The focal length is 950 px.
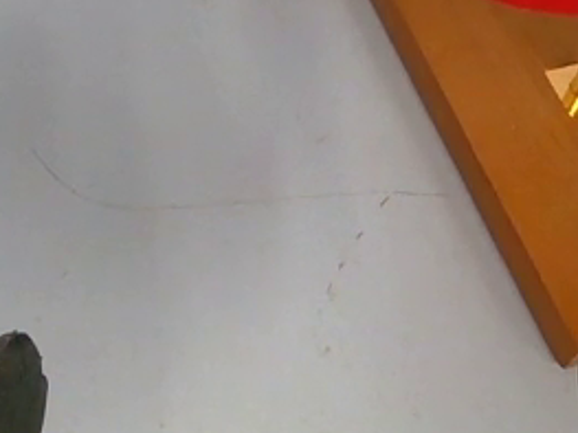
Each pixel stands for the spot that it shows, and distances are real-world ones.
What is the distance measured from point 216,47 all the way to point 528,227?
152 millimetres

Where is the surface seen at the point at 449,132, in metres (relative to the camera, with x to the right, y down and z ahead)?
(0.065, -0.034, 0.383)

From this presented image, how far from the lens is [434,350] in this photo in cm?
34.4

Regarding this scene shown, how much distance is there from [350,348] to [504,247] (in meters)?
0.074

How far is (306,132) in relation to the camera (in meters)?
0.388

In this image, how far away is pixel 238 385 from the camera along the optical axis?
32.9cm

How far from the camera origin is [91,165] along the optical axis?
36.9cm

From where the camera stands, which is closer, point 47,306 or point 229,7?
point 47,306

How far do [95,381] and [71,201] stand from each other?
7.3cm

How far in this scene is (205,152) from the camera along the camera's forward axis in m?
0.378

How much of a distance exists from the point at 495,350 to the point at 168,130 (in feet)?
0.506

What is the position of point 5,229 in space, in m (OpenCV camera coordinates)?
(-0.104, 0.005, 0.350)

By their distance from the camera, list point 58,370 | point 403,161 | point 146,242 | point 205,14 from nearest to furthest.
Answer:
point 58,370 → point 146,242 → point 403,161 → point 205,14

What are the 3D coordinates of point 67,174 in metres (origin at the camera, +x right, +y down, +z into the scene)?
(-0.085, -0.016, 0.366)

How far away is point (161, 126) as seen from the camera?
0.382 m

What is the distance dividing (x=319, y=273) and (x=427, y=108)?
0.306 feet

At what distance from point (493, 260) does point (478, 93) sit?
0.227 ft

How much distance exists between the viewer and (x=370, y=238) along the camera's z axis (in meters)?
0.365

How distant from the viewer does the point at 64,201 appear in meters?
0.360

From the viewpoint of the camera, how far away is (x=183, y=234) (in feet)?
1.173

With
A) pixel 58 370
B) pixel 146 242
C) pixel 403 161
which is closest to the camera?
pixel 58 370

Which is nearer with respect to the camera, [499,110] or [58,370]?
[58,370]
